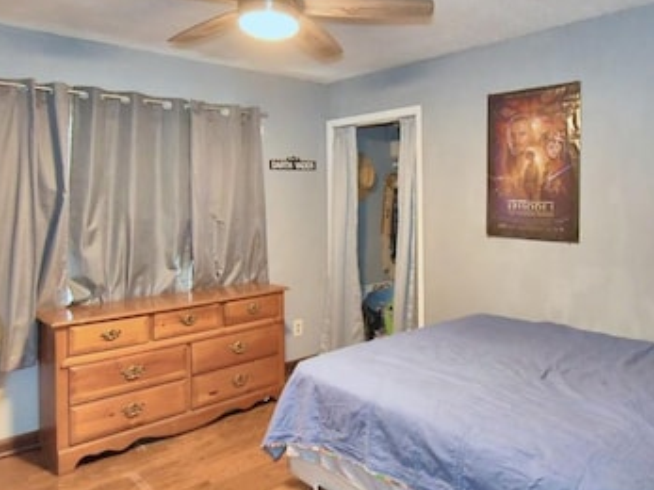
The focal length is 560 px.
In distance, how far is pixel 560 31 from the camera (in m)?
2.85

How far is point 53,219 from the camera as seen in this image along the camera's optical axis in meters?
3.26

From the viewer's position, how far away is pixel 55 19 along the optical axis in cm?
293

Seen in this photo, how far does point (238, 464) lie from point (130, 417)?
2.15 ft

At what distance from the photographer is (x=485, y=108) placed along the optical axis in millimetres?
3273

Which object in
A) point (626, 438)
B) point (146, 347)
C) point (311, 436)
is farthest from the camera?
point (146, 347)

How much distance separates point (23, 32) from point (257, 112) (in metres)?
1.45

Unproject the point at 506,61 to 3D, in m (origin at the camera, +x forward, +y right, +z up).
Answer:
(3.13, 1.07, 1.09)

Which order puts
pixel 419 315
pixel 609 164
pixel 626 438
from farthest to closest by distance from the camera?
pixel 419 315 → pixel 609 164 → pixel 626 438

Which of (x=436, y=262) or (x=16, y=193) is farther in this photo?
(x=436, y=262)

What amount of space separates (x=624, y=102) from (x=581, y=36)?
1.44ft

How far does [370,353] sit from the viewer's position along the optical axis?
8.41ft

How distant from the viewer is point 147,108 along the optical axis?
353cm

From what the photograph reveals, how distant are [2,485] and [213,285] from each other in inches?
58.8

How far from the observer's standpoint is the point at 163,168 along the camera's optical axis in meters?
3.63

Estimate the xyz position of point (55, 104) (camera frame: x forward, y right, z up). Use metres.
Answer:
(3.20, -1.50, 0.80)

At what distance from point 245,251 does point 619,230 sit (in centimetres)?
240

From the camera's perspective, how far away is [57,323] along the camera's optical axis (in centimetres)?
299

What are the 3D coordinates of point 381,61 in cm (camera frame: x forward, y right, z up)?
(369, 38, 126)

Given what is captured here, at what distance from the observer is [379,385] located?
2184mm

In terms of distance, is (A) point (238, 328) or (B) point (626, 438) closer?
(B) point (626, 438)

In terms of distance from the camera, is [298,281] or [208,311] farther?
[298,281]

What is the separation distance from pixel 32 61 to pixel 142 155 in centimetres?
76
